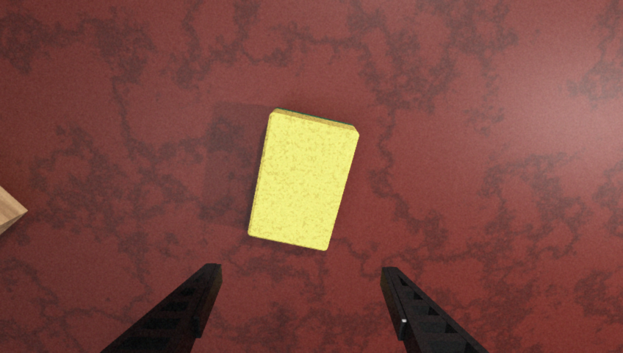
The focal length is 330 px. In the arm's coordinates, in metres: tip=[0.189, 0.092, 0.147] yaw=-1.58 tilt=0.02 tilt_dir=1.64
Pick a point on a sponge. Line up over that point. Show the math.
Sponge: pixel (301, 178)
Spot straight below the gripper: (306, 177)
Gap right in the image ≈ -0.003 m
Gap up in the image ≈ -0.001 m
Image right, in the arm's axes = (cos(yaw), sin(yaw)) = (cos(-1.58), sin(-1.58)) = (-0.009, -1.000)
Image up, in the arm's axes = (-sin(yaw), cos(yaw)) = (1.000, -0.009)
Move = gap right · image right + gap up · image up = -0.003 · (-0.009, -1.000) + (-0.001) · (1.000, -0.009) = (-0.001, 0.003) m
Target = tip + move = (0.189, 0.092) + (-0.001, 0.003) = (0.188, 0.095) m
Distance to move = √((-0.001)² + 0.003²) = 0.003 m
Already lined up (within 0.02 m)? 0.003 < 0.02, so yes
